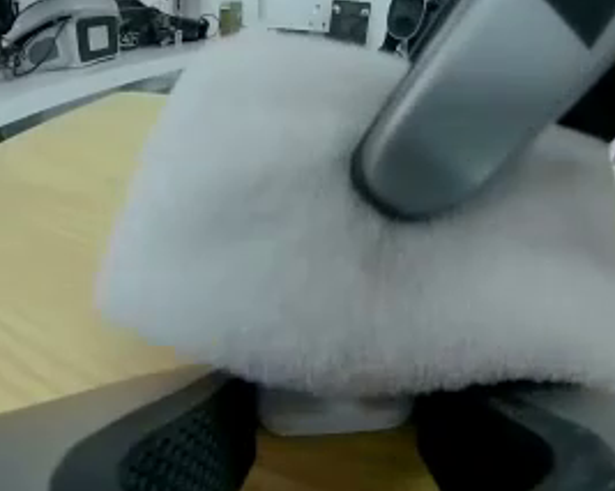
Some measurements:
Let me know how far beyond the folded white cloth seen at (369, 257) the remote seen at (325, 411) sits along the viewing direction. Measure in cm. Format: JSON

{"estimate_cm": 2.4}

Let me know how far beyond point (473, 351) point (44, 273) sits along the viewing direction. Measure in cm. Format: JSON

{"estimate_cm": 8.1}

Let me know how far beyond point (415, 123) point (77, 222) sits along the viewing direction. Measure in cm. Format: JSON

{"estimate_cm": 12.1}

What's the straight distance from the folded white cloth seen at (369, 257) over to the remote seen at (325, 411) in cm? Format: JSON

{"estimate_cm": 5.0}

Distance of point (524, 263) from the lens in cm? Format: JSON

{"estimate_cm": 6.6}

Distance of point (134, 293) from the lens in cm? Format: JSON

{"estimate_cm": 7.1}

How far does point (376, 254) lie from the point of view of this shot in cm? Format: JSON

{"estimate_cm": 6.9}

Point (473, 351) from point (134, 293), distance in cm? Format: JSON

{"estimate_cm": 7.2}

